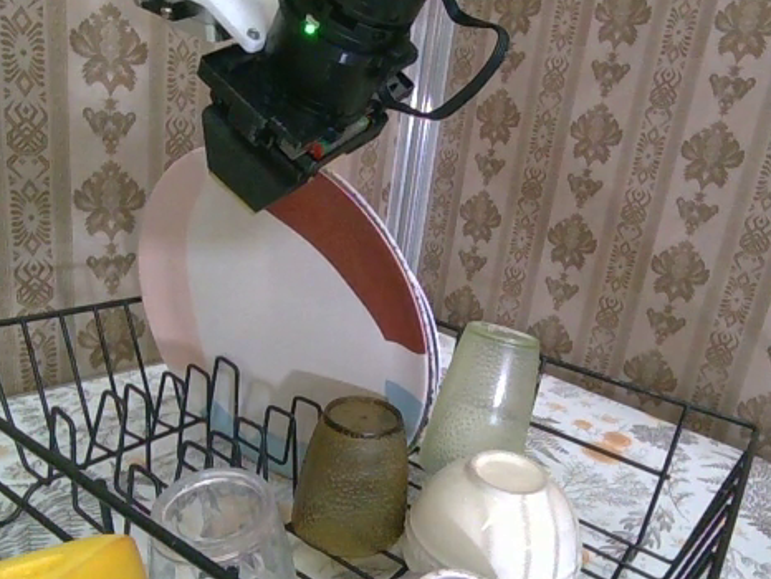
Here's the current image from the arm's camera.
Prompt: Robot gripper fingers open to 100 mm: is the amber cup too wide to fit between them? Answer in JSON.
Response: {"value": false}

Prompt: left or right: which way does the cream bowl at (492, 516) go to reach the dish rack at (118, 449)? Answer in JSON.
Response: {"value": "left"}

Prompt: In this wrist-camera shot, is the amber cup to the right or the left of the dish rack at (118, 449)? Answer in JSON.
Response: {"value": "right"}

